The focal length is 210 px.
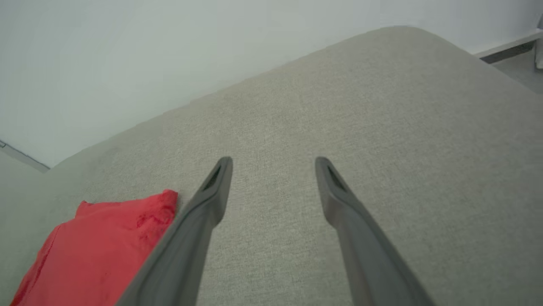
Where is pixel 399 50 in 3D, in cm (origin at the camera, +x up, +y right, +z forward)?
(16.6, 21.7, 34.0)

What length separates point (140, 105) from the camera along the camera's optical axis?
0.692 meters

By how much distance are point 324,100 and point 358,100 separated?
0.047 meters

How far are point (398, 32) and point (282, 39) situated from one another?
297 mm

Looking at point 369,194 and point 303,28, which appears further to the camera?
point 303,28

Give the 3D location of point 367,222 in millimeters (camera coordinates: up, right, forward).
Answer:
(-24, 32, 68)

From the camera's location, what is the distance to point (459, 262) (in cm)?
15.2

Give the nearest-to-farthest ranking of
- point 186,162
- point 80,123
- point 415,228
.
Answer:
point 415,228 < point 186,162 < point 80,123

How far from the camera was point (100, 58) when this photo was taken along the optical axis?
0.579m

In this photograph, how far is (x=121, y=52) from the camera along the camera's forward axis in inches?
22.57

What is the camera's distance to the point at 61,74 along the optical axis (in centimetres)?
60.0

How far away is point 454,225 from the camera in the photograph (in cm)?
16.6

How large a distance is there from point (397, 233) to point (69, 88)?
915mm

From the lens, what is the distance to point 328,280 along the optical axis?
0.176 m

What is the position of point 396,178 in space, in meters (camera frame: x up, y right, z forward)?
(-0.028, 0.126, 0.205)

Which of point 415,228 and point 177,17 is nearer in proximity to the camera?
point 415,228

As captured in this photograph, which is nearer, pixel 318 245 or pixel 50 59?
pixel 318 245

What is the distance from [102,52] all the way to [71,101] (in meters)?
0.239

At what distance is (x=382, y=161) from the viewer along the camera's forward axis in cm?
21.9

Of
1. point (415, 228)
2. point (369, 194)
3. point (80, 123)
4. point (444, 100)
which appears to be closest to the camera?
point (415, 228)

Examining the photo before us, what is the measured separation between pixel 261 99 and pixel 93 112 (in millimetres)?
679

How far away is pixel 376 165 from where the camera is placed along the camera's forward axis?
0.719 feet

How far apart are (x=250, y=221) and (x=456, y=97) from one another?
11.19 inches
